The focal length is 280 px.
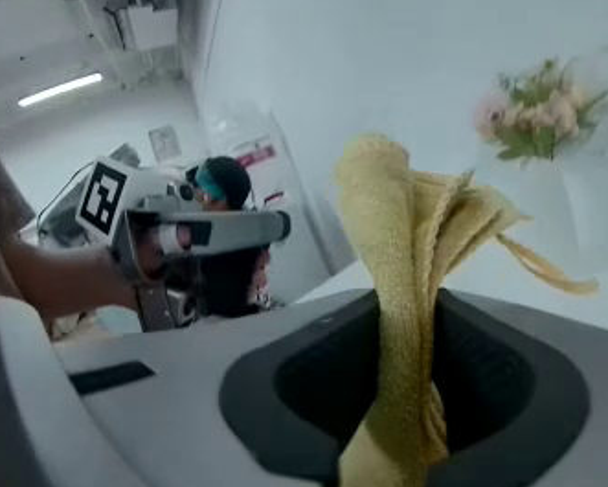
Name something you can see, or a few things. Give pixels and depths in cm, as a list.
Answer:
- cloth (397, 293): 9.5 cm

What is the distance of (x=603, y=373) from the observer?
0.036 meters

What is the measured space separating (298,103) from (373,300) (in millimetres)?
1056

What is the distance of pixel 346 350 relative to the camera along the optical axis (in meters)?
0.090

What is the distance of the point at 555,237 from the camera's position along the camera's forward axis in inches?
13.91

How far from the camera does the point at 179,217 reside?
24.4cm

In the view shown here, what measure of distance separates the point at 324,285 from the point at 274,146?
0.895 meters

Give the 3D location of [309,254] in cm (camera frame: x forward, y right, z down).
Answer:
(143.8, 2.6, 5.3)

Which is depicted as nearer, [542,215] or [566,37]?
[566,37]

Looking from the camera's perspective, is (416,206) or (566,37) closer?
(416,206)

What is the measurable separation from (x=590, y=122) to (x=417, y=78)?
346 mm

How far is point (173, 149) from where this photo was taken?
484.7cm

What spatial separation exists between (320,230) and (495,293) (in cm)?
107.3

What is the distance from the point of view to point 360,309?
9.7 cm

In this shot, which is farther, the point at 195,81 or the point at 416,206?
the point at 195,81

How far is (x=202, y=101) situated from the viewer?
3.594 m

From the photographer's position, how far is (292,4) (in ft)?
2.420

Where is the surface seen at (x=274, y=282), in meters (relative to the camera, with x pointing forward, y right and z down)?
(1.423, -0.138, 0.180)
